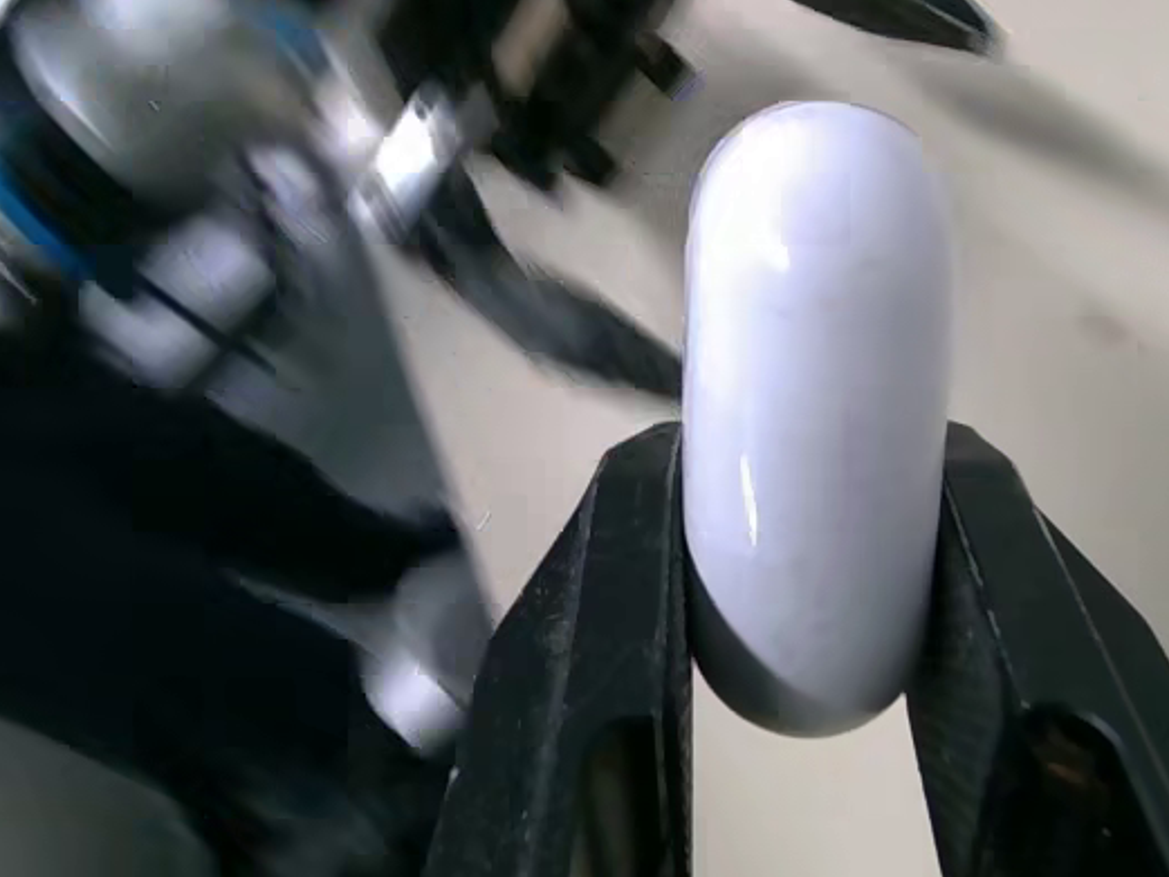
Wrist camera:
- width of the white earbud case in scene: 2 cm
- distance from camera to the white earbud case: 6 cm
- the white earbud case span: 5 cm
